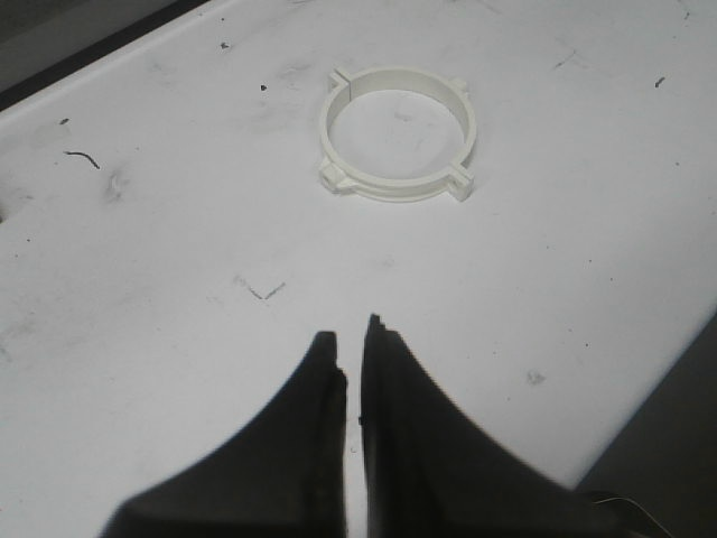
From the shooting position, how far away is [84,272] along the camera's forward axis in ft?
1.231

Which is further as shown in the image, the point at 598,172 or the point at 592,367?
the point at 598,172

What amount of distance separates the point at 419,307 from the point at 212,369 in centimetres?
13.7

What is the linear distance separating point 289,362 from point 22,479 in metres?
0.159

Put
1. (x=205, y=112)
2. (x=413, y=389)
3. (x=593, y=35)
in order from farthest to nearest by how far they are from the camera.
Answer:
(x=593, y=35), (x=205, y=112), (x=413, y=389)

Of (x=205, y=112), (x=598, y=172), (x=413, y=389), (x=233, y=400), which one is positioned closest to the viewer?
(x=413, y=389)

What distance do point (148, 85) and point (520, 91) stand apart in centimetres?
31.1

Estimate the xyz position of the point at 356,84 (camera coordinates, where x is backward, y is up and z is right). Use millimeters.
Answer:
(-452, 131, -2)

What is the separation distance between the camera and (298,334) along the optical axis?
0.352 metres

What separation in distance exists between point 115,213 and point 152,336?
104mm

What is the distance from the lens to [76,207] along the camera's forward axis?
40.2 cm

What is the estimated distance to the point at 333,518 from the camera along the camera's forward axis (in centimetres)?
6.8

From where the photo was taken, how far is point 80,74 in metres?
0.469

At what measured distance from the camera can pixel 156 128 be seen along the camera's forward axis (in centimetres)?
44.0

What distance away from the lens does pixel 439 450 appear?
74mm

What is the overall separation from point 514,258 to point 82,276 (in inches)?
11.60

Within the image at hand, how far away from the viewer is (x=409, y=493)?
71 mm

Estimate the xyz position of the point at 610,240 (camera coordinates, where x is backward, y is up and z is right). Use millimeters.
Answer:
(-387, 3, 175)

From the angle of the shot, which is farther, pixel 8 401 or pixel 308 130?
pixel 308 130

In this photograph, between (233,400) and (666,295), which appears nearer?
(233,400)

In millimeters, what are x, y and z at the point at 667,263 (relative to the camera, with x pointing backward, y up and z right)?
(-378, -13, 210)

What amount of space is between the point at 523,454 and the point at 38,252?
1.122 ft

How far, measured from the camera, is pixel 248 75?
0.471 meters
